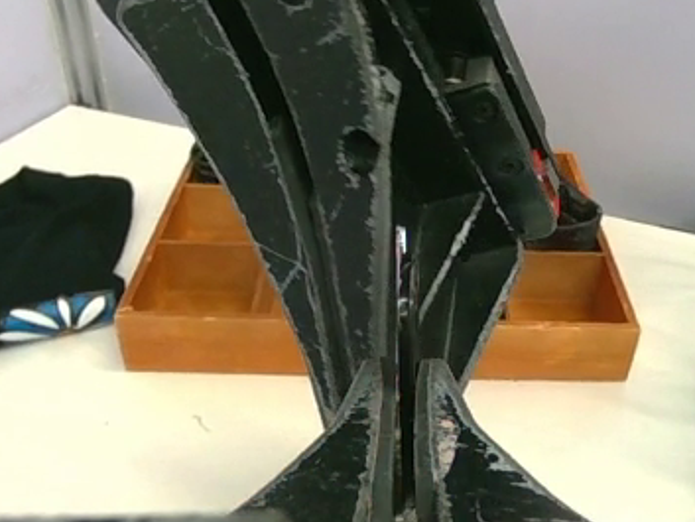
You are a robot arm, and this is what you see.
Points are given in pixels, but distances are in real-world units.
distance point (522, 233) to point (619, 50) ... 22 inches
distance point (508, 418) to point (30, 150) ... 22 inches
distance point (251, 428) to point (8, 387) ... 6 inches
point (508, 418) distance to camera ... 19 inches
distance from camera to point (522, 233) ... 8 inches
